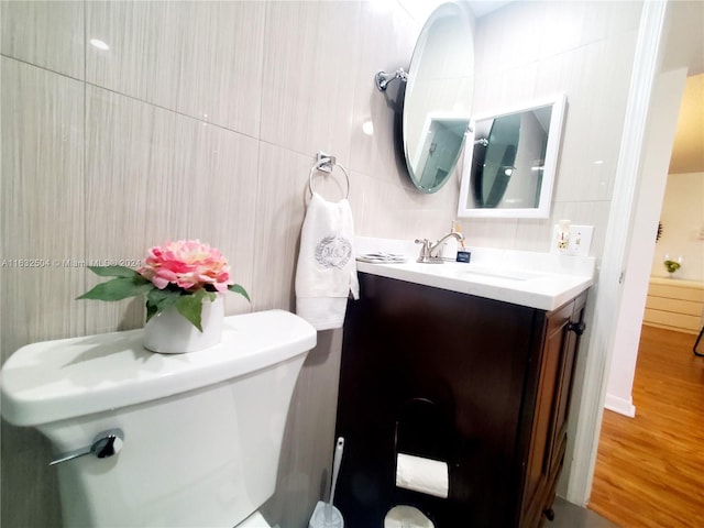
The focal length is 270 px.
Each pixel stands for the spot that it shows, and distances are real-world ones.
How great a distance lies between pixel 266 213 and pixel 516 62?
4.44ft

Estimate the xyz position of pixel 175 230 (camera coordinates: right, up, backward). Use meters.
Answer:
(-0.36, 0.07, -0.55)

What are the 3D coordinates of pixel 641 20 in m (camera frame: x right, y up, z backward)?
(1.00, 0.84, -0.92)

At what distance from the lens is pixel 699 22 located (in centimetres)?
114

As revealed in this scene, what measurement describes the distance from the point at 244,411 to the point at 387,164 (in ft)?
2.88

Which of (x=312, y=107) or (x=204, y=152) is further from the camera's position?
(x=312, y=107)

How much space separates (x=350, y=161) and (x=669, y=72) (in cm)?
208

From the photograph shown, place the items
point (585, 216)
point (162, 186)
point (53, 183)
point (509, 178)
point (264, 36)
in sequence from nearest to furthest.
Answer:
point (53, 183), point (162, 186), point (264, 36), point (585, 216), point (509, 178)

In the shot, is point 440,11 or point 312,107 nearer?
point 312,107

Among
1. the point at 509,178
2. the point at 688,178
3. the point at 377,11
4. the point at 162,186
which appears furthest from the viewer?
the point at 688,178

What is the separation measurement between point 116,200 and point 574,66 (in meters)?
1.59

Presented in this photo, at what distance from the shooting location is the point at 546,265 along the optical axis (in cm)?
112

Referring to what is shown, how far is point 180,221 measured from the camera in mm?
556

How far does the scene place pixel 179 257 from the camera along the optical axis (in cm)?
43

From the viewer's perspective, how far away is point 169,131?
524 millimetres

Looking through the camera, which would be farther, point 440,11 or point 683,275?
point 683,275

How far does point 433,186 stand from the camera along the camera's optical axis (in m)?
1.17

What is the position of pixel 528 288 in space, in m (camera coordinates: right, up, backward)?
(0.39, -0.05, -0.59)

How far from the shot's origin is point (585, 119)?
3.43ft

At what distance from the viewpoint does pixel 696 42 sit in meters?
1.26

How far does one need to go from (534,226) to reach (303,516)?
1.39m

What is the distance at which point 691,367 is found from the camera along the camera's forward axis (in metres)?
2.50

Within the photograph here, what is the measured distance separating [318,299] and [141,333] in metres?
0.38
